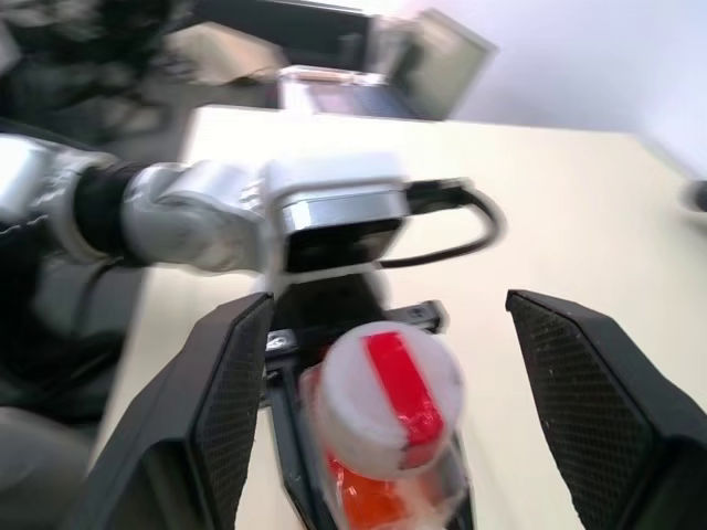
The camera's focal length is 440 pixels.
<question>The point at (207, 298): less than 0.16 m from camera? True or false?</question>
<answer>False.</answer>
<question>Any idea how far the point at (207, 298) is from the point at (212, 399) (m)?</question>
<answer>0.312</answer>
<question>Give me the range from the camera to the point at (86, 248). Answer in m.</question>
<answer>0.264</answer>
<question>Nearer to camera: the point at (212, 399), or the point at (373, 410)?</question>
<answer>point at (212, 399)</answer>
<question>Report the depth value at the point at (612, 372). Answer in m.</question>
<answer>0.067</answer>
<question>Can you measure the point at (626, 453) to the point at (171, 381) (m)?</question>
<answer>0.068</answer>
<question>Give me the range from the camera to the point at (171, 381). Answer in m.</question>
<answer>0.066</answer>
